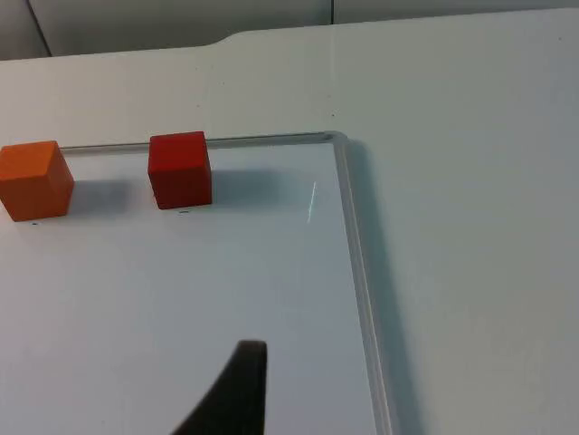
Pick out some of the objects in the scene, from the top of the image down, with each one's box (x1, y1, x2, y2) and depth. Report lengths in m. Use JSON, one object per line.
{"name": "red cube", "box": [148, 131, 212, 209], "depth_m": 0.481}
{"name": "whiteboard", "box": [0, 135, 385, 435], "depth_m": 0.443}
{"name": "orange cube", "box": [0, 141, 74, 221], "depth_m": 0.486}

